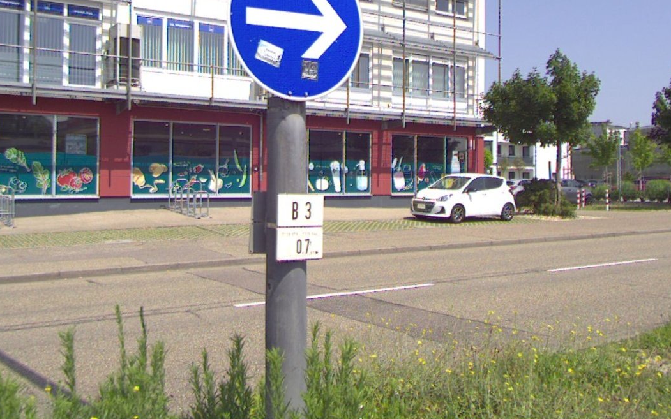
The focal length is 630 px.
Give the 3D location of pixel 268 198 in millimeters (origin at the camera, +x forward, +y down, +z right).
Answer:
(22573, -395, -2439)

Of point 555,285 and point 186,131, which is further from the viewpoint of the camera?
point 186,131

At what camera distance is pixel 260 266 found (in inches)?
414

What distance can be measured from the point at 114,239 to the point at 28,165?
6580 millimetres

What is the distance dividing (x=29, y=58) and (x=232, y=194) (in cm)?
804

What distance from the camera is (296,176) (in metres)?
23.2

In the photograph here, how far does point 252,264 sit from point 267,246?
6.42 feet

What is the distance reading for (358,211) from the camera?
20.8 meters

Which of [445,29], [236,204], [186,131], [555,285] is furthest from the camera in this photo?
[186,131]

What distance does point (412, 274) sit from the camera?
9788 mm

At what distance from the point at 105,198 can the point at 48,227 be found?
4.71 metres

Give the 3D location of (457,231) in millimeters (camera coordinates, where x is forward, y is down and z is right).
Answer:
(15983, 502, 2941)

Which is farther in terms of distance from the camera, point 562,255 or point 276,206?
point 276,206

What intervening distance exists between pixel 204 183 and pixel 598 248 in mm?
12341

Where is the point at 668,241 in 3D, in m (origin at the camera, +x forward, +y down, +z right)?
(14.96, 0.64, 7.30)

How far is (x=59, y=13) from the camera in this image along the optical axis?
17717 mm

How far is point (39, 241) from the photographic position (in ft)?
40.4

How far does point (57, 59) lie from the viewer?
1764cm

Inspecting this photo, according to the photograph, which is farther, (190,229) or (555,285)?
(190,229)

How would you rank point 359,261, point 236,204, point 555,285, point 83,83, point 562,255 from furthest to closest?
1. point 236,204
2. point 83,83
3. point 562,255
4. point 359,261
5. point 555,285

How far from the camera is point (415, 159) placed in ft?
87.8

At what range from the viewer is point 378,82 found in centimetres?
243

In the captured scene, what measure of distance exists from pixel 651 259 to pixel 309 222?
823 centimetres
